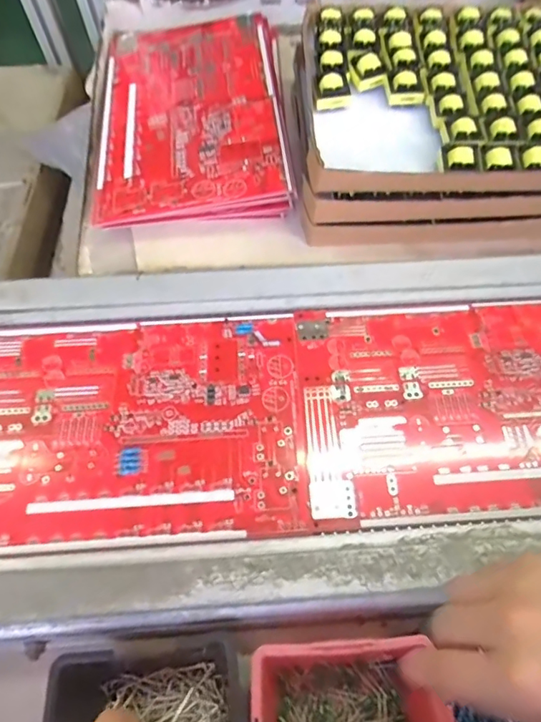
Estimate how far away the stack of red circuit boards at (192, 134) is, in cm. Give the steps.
Edge pixels: (191, 24), (191, 218)
Real span ≈ 22.5 cm
Apparent span = 218 - 24 = 194 px
Focal length ≈ 500 px
Distance = focal length * real span / apparent span = 500 * 22.5 / 194 = 58.0 cm
